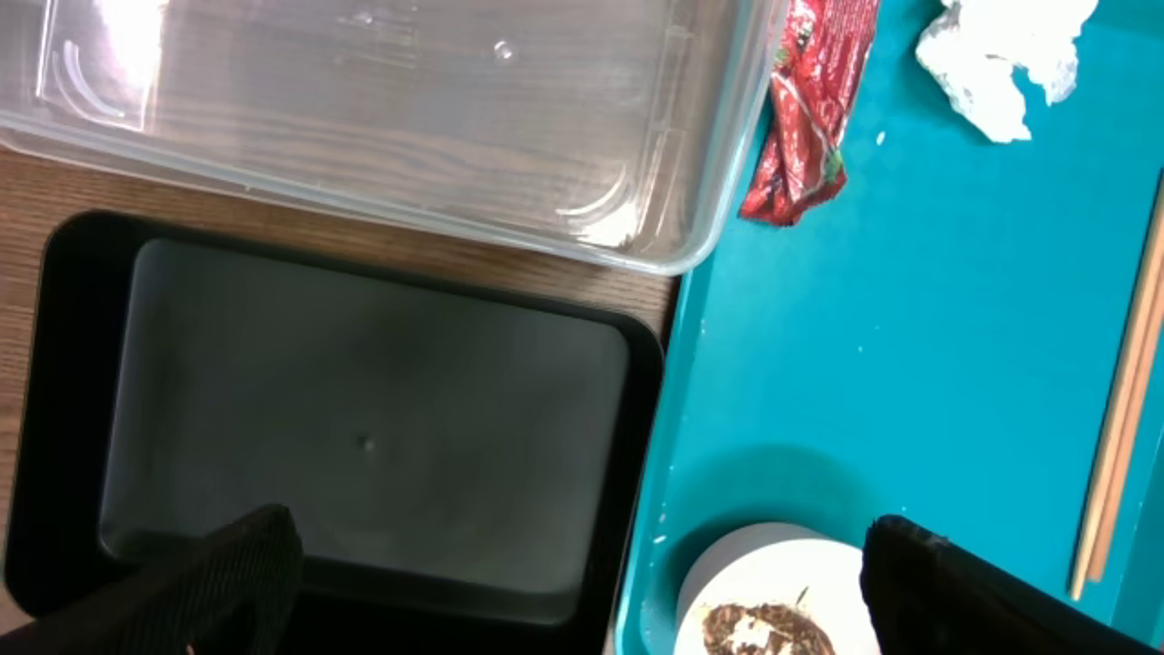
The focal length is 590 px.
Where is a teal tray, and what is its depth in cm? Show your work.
Position in the image: (910, 328)
Opposite edges: (675, 327), (1121, 327)
Span in the image = 1121 - 675 = 446 px
Physical span: about 24.7 cm
Depth = focal length * physical span / span in the image = 590 * 24.7 / 446 = 32.7 cm
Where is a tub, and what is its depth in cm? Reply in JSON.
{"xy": [402, 126], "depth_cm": 28.8}
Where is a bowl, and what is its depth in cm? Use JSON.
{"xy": [730, 574], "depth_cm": 28.8}
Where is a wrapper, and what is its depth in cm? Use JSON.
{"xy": [799, 110], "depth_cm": 27.9}
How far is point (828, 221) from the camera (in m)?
0.30
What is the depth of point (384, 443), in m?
0.31
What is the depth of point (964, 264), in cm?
31.0
